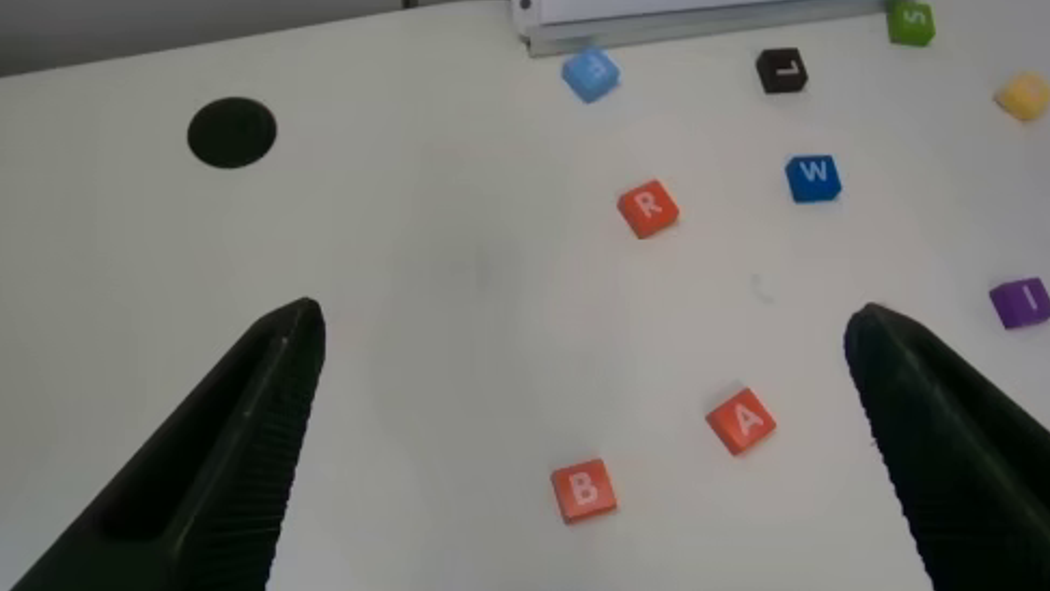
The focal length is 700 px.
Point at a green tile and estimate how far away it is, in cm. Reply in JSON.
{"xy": [910, 14], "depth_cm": 54.9}
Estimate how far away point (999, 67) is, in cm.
56.2
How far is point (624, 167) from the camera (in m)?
0.492
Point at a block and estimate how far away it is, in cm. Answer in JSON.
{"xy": [585, 490], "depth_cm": 39.5}
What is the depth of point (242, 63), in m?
0.491
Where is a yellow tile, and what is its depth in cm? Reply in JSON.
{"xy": [1025, 95], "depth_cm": 53.4}
